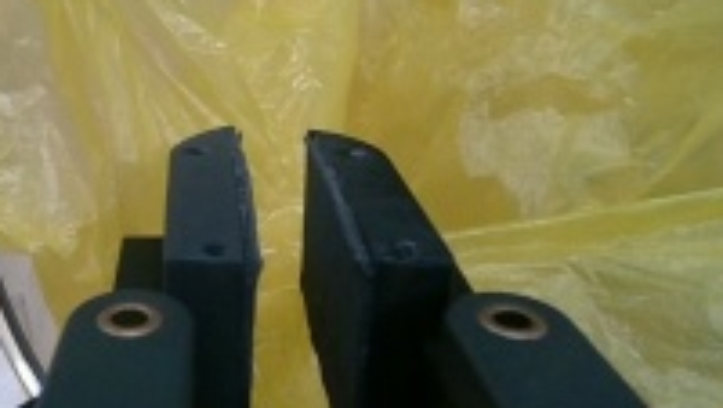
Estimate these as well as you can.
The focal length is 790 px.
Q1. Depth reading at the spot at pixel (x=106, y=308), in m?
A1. 0.072

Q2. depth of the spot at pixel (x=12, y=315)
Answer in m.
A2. 0.255

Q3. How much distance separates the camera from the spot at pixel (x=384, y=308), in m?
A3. 0.079

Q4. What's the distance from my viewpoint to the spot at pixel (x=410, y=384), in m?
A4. 0.083

